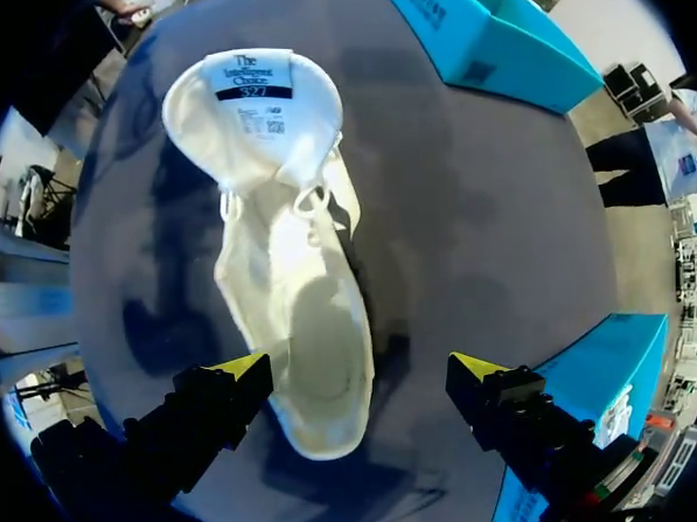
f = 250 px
[request] What distance is the spot at pixel [314, 192] from the camera at in cm? Digits only.
[reply] 14.3
[request] What depth does the camera see the spot at pixel [538, 349] at in cm? Digits only.
[reply] 23.4
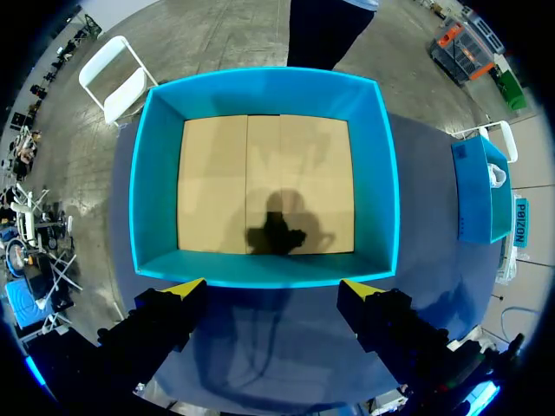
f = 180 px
[request] What distance is the spot at pixel [319, 255] from the camera at in cm? Digits only.
[reply] 33.6
[request] What depth does the camera see the spot at pixel [235, 245] at in cm? Digits only.
[reply] 33.8
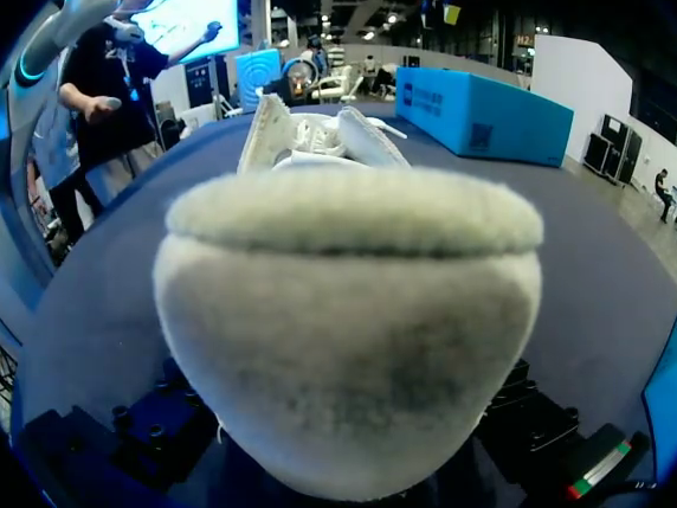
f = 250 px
[request] What distance is the spot at pixel [202, 98] from the camera at in cm? Digits only.
[reply] 353.9
[request] What depth does the camera see the spot at pixel [405, 38] at in cm? Digits only.
[reply] 442.8
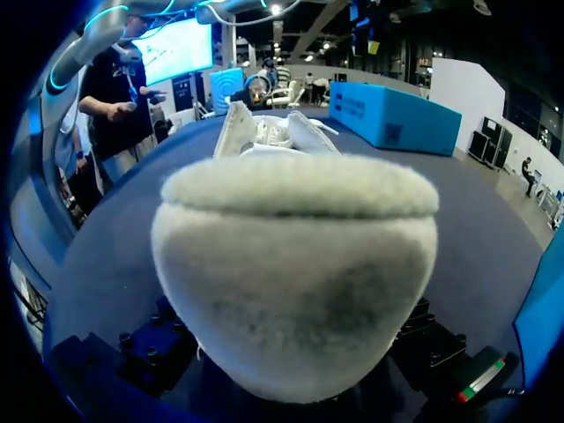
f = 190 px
[request] What distance is the spot at pixel [171, 107] from the camera at in cm? Digits only.
[reply] 334.7
[request] What depth does the camera see the spot at pixel [203, 125] at in cm? Digits only.
[reply] 62.4
